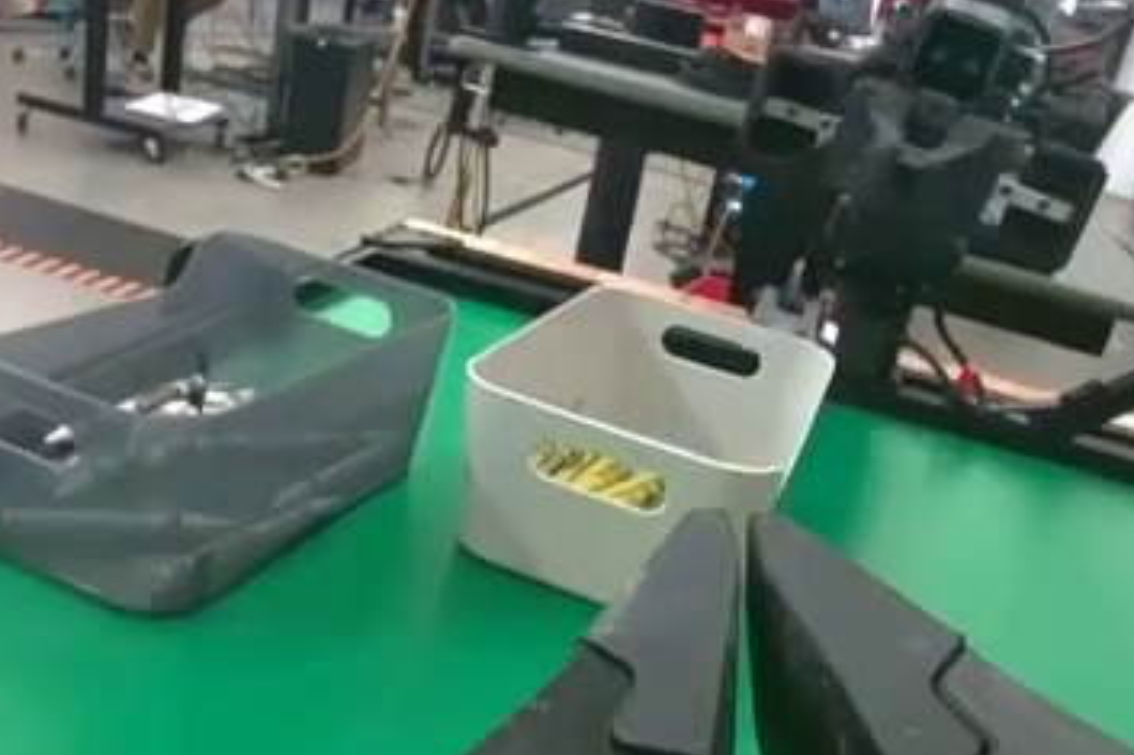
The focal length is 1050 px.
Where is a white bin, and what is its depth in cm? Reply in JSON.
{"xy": [644, 399], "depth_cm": 59.1}
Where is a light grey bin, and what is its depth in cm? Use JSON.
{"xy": [142, 509], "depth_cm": 34.1}
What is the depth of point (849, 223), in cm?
69.5
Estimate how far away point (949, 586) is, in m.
0.512
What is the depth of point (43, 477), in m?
0.347
